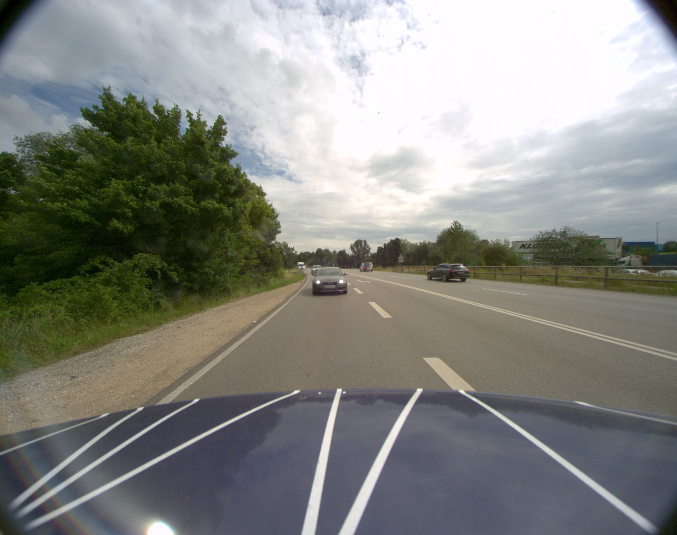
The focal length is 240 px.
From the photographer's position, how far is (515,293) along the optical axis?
12.1 m

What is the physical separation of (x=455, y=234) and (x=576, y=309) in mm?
36196

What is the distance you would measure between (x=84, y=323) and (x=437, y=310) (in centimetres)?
1072

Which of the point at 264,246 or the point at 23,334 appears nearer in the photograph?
the point at 23,334

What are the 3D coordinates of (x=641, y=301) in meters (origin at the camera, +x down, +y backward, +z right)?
(1.17, -8.75, 11.11)

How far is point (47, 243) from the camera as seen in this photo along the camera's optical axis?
8771 mm

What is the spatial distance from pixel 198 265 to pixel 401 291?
1101cm

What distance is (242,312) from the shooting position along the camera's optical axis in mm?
9625

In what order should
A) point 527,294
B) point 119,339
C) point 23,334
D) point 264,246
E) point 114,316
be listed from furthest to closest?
point 264,246 > point 527,294 > point 114,316 > point 119,339 > point 23,334

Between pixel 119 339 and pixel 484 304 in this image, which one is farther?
pixel 484 304

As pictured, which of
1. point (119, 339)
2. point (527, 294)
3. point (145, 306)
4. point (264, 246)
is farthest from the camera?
point (264, 246)

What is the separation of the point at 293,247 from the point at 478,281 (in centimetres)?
4415

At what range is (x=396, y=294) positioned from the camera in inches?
506

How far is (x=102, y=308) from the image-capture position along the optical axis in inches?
295

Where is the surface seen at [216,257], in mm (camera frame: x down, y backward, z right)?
(-652, -12773, -6609)

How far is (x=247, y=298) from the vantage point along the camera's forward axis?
14.3m

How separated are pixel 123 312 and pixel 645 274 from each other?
1076 inches

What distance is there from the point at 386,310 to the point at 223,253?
31.5 ft

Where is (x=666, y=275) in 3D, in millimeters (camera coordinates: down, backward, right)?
(330, -13737, 18875)

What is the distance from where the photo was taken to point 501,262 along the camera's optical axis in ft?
98.5

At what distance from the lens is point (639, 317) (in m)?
6.64

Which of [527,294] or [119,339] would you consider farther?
[527,294]

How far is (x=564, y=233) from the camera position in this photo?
85.0 feet
